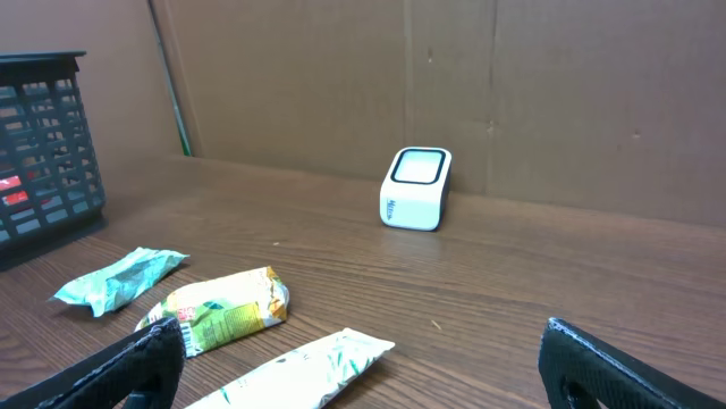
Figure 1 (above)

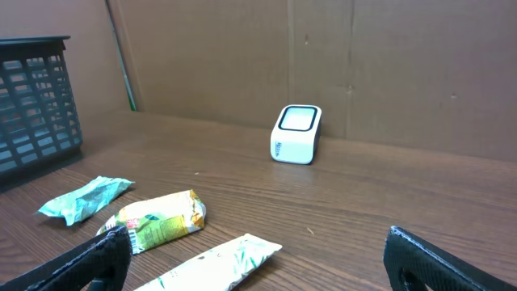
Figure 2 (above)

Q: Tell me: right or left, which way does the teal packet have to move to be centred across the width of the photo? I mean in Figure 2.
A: right
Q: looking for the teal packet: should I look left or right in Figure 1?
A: left
